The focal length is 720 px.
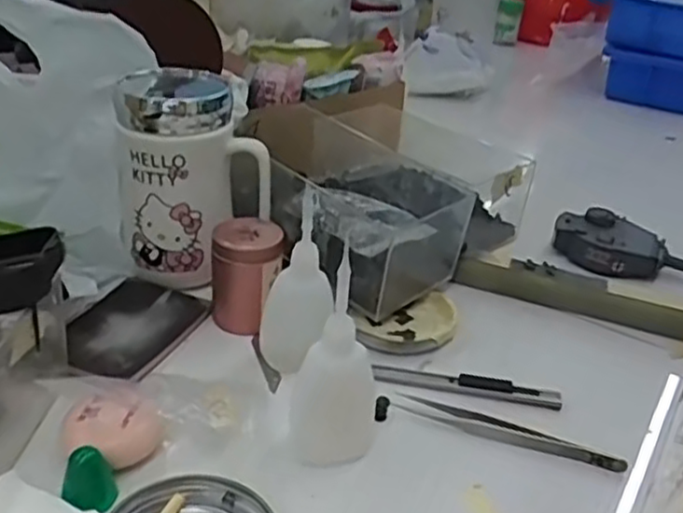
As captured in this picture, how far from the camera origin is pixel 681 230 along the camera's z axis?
116.5 centimetres

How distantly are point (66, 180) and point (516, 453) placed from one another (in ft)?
1.176

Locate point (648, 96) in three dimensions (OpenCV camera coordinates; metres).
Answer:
(0.439, -0.228, 1.026)

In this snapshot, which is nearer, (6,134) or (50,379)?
(50,379)

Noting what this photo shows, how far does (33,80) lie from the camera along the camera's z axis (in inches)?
18.85

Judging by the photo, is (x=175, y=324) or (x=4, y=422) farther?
(x=175, y=324)

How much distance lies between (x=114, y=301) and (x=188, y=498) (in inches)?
7.08

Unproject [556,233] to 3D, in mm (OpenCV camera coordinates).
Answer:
(179, -19, 601)

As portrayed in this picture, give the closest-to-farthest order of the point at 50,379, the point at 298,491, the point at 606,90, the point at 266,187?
the point at 298,491 < the point at 50,379 < the point at 266,187 < the point at 606,90

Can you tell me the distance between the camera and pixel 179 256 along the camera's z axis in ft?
1.619

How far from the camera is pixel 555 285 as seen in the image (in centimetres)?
52.0

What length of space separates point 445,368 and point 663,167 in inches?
27.87

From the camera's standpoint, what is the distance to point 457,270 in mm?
543

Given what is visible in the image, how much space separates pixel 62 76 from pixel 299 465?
0.996 ft

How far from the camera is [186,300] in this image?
0.491 m

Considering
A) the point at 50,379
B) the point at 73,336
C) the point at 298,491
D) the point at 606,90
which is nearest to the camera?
the point at 298,491

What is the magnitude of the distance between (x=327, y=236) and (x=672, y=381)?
24.3 centimetres

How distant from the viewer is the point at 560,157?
3.352 ft

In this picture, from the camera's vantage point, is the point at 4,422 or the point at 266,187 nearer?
the point at 4,422

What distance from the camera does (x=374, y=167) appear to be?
62.4 cm

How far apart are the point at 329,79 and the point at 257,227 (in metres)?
0.252

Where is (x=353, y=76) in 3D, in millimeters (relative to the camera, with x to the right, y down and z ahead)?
(11, -171, 685)

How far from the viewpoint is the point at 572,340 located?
0.508m
